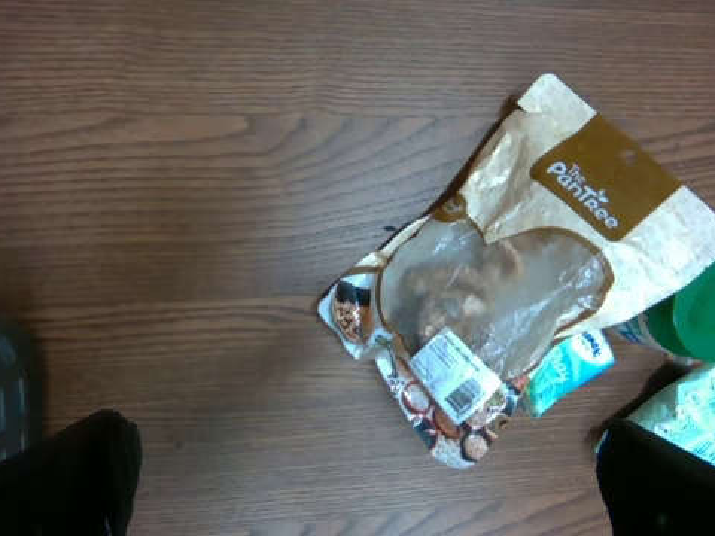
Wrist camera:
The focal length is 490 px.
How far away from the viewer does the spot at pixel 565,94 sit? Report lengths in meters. Approximately 0.317 m.
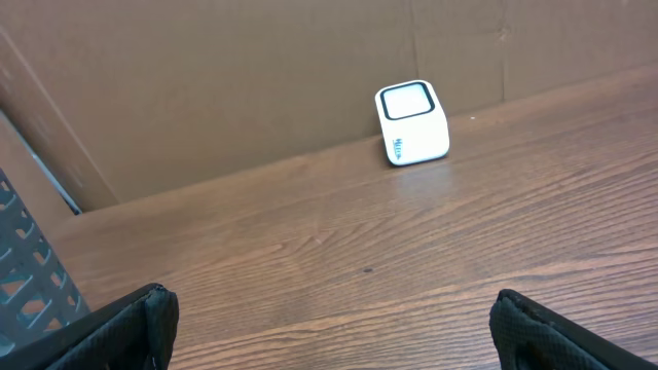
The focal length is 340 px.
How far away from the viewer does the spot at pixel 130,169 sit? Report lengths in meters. Approximately 0.664 m.
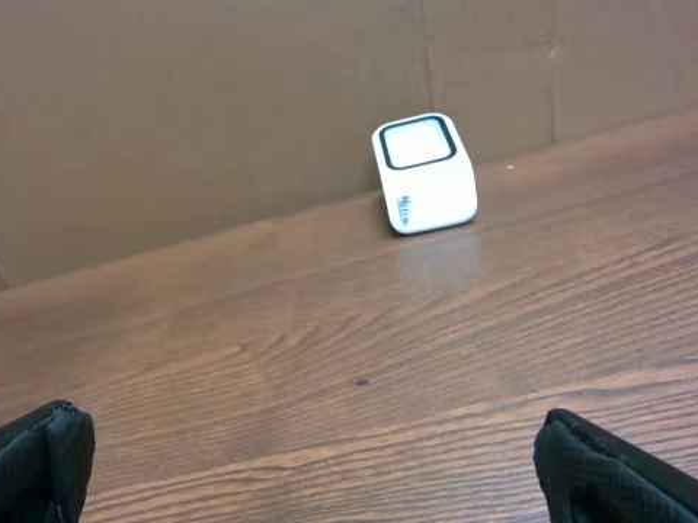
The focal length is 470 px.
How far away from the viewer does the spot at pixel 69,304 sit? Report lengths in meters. Approximately 0.540 m.
